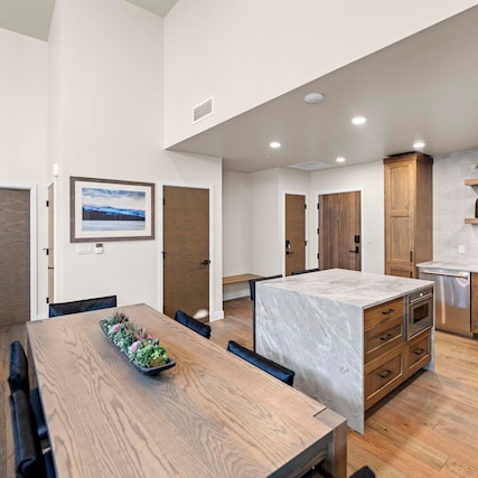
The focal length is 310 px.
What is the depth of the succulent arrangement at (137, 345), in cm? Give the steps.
Endpoints: (110, 315), (162, 370)
Physical size ≈ 38.7 cm
Size in pixels = √((162 − 110)² + (370 − 315)²) = 76 px
Depth = focal length × physical size ÷ size in pixels = 310 × 38.7 ÷ 76 = 157.9 cm
